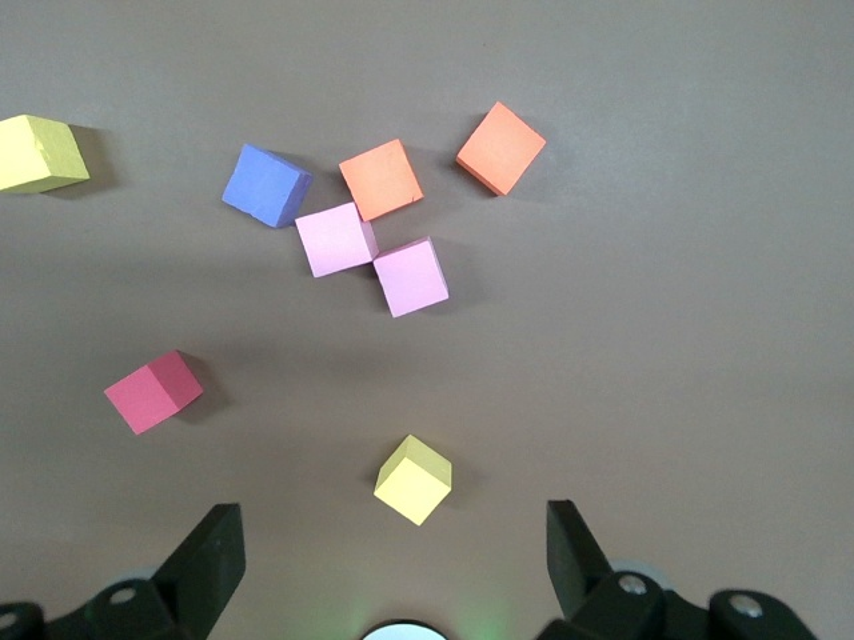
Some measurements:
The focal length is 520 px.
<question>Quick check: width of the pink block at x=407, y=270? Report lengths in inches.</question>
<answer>2.3 in.</answer>
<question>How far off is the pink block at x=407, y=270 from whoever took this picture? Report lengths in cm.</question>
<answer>50.8 cm.</answer>
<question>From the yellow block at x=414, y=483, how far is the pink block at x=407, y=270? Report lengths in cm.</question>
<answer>23.4 cm.</answer>
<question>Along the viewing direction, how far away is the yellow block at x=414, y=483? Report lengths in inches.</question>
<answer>22.2 in.</answer>
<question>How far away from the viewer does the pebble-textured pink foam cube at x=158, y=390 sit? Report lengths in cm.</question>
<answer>54.6 cm.</answer>
